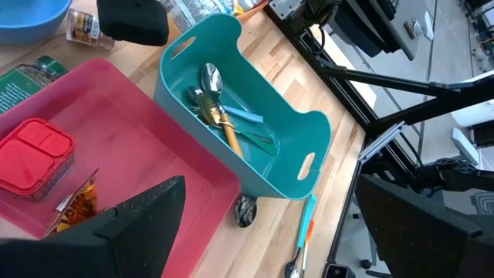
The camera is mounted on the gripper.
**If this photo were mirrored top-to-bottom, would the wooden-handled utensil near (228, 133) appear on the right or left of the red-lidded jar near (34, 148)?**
right

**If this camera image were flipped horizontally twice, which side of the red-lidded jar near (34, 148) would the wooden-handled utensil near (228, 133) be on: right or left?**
right

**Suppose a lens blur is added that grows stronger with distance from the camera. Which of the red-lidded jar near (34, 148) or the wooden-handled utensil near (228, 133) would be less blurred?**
the red-lidded jar

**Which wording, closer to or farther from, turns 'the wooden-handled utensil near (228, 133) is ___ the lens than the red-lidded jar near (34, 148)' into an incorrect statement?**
closer to

